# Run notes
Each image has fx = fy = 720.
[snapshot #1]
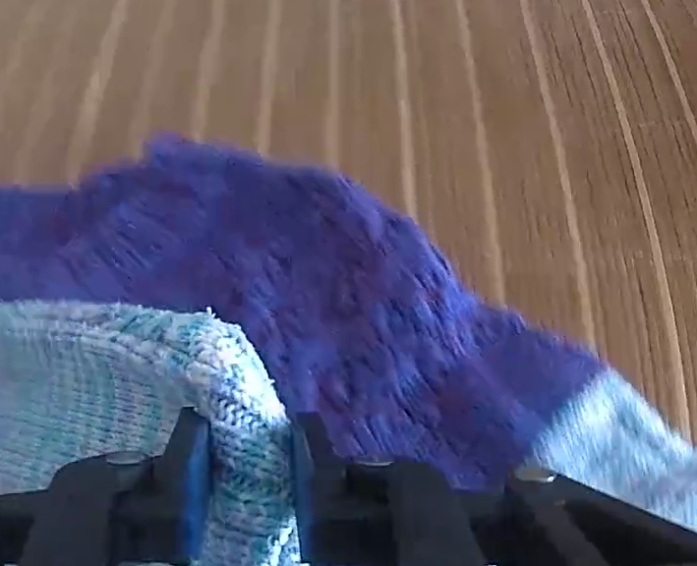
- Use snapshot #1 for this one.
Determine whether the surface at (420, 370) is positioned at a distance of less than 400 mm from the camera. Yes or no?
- Yes
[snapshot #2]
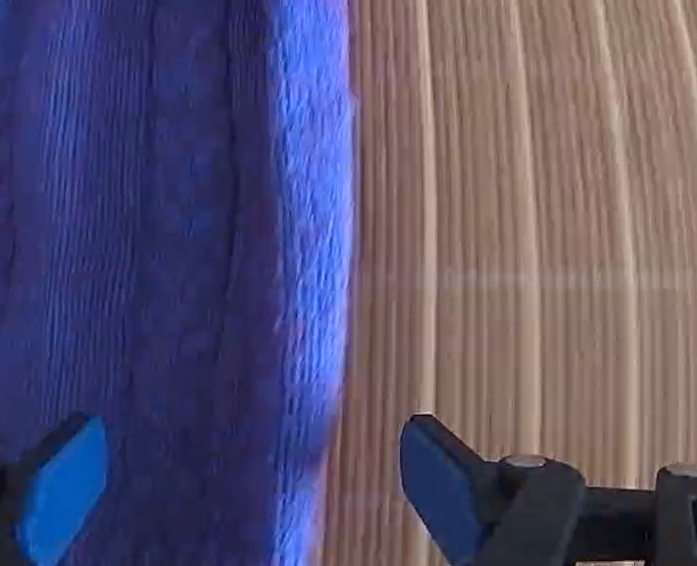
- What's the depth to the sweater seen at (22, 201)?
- 187 mm
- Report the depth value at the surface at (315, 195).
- 169 mm
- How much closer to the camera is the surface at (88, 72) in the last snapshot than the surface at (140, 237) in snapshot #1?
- 50 mm
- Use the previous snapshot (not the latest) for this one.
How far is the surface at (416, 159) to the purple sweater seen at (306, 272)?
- 65 mm
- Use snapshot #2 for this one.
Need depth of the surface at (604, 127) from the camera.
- 189 mm
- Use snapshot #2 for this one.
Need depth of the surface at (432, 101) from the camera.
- 196 mm
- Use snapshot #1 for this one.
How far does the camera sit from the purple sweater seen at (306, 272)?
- 228 mm
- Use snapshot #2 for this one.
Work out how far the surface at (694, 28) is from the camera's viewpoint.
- 193 mm
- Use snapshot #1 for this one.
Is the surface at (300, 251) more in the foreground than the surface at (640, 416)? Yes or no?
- No
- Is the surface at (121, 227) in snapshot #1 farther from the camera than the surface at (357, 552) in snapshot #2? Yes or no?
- Yes
